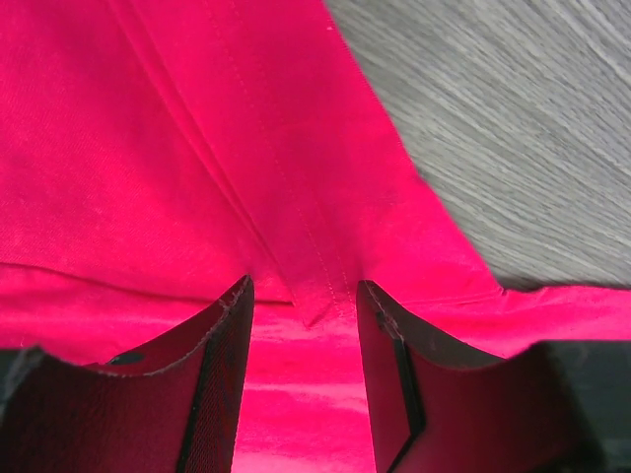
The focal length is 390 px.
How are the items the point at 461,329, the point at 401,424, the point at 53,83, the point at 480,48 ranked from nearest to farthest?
the point at 401,424, the point at 53,83, the point at 480,48, the point at 461,329

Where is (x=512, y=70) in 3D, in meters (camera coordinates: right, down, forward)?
(0.066, -0.057, 0.129)

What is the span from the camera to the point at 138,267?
138mm

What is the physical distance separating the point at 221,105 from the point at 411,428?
0.327ft

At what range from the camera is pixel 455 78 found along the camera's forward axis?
0.417 feet

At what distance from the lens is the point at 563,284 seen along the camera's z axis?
7.58 inches

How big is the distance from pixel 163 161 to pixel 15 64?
0.139 ft

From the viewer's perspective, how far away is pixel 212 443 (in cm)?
8.3

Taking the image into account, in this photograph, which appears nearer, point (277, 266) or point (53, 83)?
point (53, 83)

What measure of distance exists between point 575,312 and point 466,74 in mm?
147

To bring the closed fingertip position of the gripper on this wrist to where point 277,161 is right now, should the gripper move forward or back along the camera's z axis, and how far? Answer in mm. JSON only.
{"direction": "back", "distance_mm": 20}

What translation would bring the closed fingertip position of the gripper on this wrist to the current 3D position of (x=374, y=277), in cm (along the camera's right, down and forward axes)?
(2.7, -0.2, 0.9)

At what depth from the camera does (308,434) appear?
209 mm

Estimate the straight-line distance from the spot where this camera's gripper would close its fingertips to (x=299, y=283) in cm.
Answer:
0.6

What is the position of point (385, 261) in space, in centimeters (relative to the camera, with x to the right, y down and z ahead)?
(2.8, 0.9, 15.5)

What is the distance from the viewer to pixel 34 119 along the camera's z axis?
106mm

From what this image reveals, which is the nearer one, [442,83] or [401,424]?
[401,424]

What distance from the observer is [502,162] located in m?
0.147

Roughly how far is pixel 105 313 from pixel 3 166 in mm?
60

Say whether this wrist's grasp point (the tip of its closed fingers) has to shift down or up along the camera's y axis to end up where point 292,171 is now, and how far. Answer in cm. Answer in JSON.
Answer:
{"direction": "up", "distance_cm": 4.1}

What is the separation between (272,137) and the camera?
125 mm

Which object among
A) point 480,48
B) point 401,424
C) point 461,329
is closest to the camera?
point 401,424

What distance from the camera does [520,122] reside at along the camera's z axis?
0.140m

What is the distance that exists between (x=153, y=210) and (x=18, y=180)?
38 mm

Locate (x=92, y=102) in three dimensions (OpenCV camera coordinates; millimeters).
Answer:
(-63, -38, 107)

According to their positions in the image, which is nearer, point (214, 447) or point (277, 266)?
point (214, 447)

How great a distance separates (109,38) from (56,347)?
116mm
